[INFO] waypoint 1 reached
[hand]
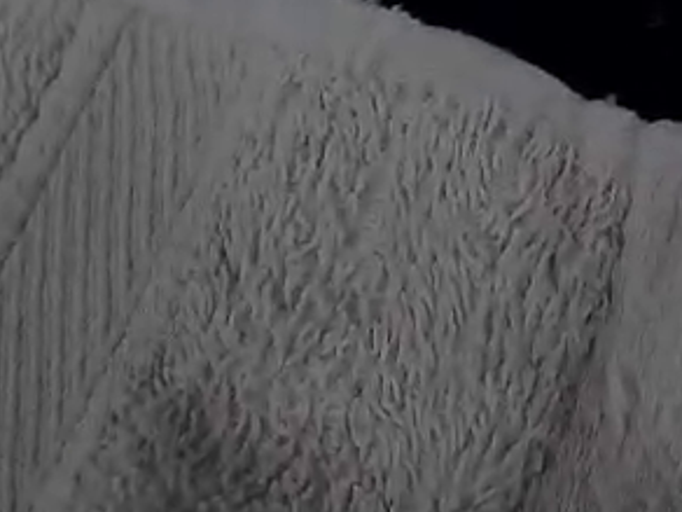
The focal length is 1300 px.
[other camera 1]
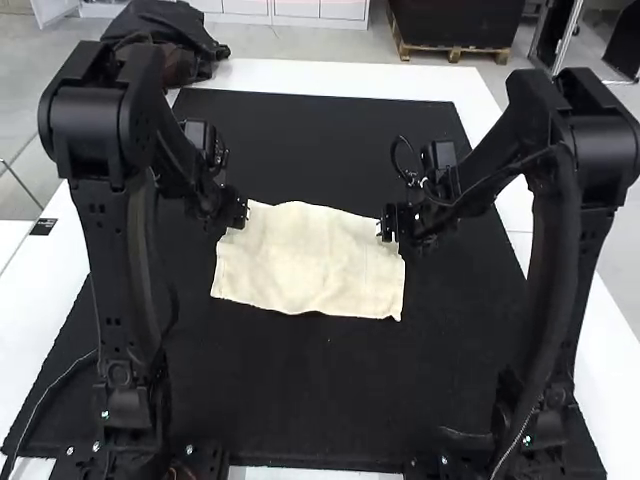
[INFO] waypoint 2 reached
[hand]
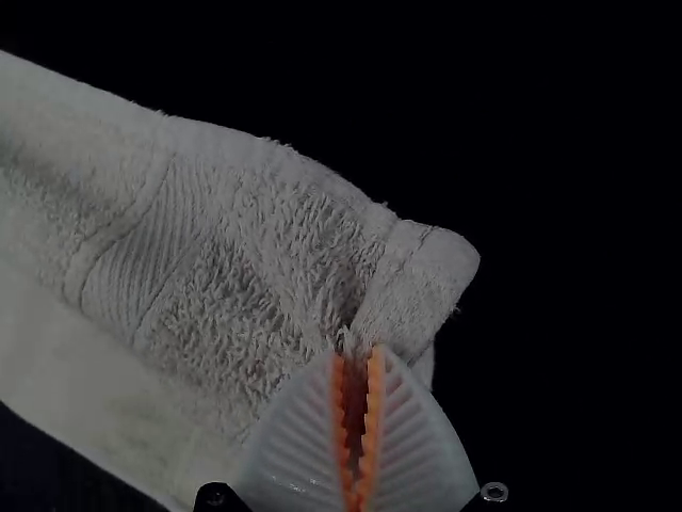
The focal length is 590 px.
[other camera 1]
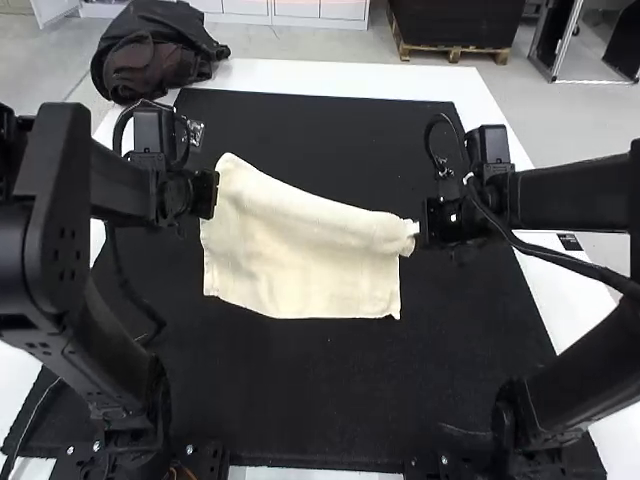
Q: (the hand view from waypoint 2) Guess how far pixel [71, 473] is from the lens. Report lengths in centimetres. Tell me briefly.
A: Its depth is about 24.7 centimetres.
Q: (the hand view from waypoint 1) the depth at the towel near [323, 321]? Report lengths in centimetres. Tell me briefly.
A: It's about 13.4 centimetres away.
